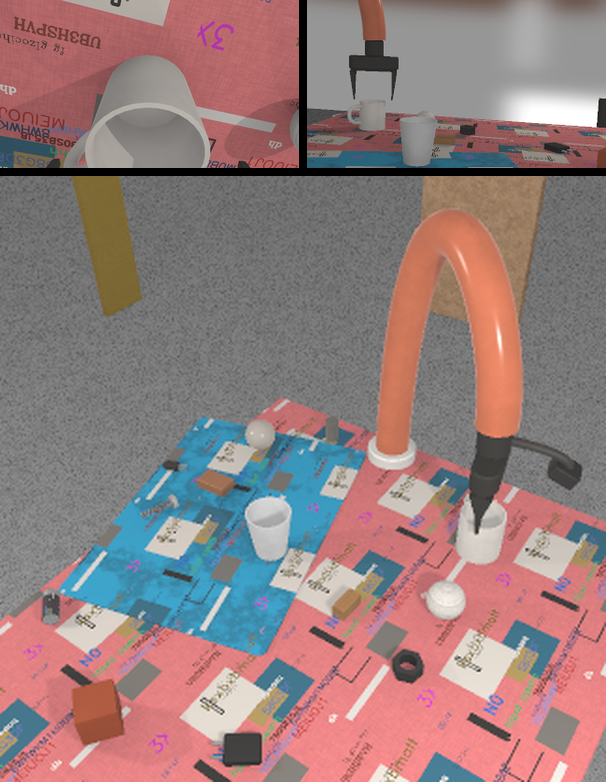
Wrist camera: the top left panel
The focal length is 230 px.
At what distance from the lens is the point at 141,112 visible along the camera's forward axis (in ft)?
0.665

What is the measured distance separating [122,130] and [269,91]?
13.1cm

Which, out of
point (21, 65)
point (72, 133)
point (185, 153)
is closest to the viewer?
point (185, 153)

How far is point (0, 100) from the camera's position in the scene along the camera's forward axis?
0.201m

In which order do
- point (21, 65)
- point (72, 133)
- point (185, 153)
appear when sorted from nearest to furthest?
point (185, 153) → point (21, 65) → point (72, 133)

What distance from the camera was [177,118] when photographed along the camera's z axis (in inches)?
7.91

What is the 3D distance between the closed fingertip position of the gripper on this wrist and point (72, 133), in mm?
115

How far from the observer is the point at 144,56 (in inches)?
7.14

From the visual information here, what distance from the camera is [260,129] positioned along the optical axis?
0.217 m

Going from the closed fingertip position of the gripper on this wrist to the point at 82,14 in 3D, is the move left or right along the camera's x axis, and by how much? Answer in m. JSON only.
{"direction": "left", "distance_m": 0.050}

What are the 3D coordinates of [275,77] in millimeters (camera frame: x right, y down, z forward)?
(107, -6, 194)

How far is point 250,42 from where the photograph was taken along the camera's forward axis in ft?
0.595

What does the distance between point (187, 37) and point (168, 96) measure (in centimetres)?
7.2

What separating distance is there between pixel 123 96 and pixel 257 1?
12.3 centimetres

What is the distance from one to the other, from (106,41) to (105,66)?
20 mm

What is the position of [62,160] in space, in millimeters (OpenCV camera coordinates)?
(-87, 76, 230)

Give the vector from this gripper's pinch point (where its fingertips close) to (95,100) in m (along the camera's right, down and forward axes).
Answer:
(-0.047, -0.030, 0.074)

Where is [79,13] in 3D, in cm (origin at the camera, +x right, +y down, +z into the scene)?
(-5.2, -5.3, 17.0)

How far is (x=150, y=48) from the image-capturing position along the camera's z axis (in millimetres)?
182

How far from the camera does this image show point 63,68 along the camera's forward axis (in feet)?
0.619

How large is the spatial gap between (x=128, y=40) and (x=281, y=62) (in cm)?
12.6

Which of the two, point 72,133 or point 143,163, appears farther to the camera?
point 72,133

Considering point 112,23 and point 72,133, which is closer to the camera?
point 112,23

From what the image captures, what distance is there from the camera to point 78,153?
17.7cm

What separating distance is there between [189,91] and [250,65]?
0.066 meters
